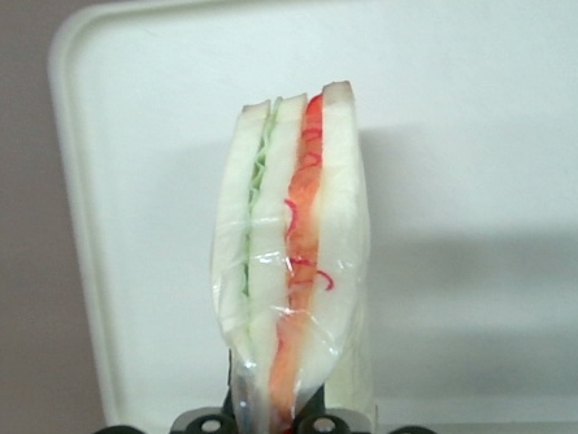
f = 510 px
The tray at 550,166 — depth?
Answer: Around 0.254 metres.
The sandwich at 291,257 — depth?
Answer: Around 0.151 metres.
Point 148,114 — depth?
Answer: Around 0.289 metres.
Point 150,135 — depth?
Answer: Around 0.290 metres.
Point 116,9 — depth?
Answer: Around 0.284 metres.
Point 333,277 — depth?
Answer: Around 0.147 metres.
